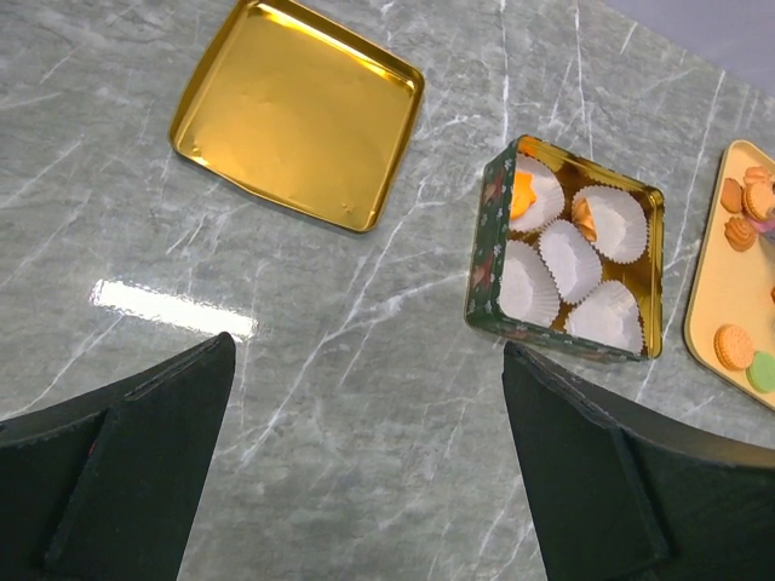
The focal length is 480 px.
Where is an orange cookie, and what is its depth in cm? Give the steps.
Pixel: (733, 345)
Edges: (733, 324), (733, 369)
Apparent span = 369 - 324 = 45 px
True span ≈ 4.8 cm
Depth = focal length × true span / apparent span = 480 × 4.8 / 45 = 51.2 cm
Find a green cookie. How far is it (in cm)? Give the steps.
Pixel: (759, 374)
Edges: (760, 352), (760, 391)
Apparent span = 391 - 352 = 39 px
True span ≈ 4.3 cm
Depth = focal length × true span / apparent span = 480 × 4.3 / 39 = 52.9 cm
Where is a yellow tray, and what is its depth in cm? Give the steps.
Pixel: (297, 109)
Edges: (201, 62), (399, 160)
Apparent span = √((399 - 201)² + (160 - 62)²) = 221 px
True span ≈ 18.1 cm
Depth = focal length × true span / apparent span = 480 × 18.1 / 221 = 39.3 cm
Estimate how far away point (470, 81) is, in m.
0.47
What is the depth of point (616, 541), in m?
0.08
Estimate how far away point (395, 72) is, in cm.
44.1
